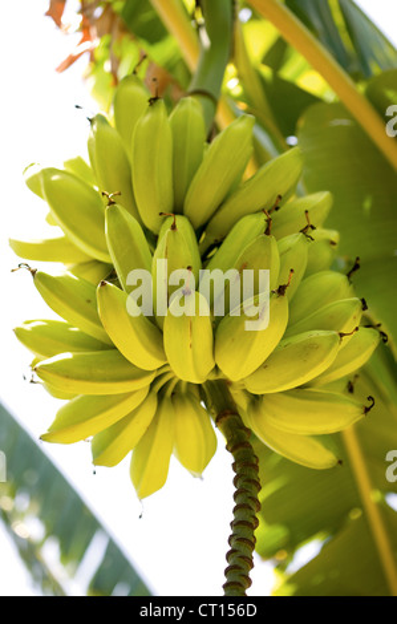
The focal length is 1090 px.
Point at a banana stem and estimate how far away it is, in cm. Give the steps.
Pixel: (242, 487)
Endpoints: (223, 381), (244, 594)
Apparent size = √((244 - 223)² + (594 - 381)²) = 214 px
Actual size ≈ 17.7 cm
Distance from the camera = focal length · actual size / apparent size = 1090 · 17.7 / 214 = 90.2 cm
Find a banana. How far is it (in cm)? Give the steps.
Pixel: (153, 165)
Endpoints: (153, 231), (154, 98)
Apparent size = √((154 - 153)² + (231 - 98)²) = 133 px
Actual size ≈ 12.9 cm
Distance from the camera = focal length · actual size / apparent size = 1090 · 12.9 / 133 = 105.7 cm
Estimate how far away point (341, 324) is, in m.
0.99
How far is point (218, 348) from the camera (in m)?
0.96
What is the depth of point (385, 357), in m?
1.34
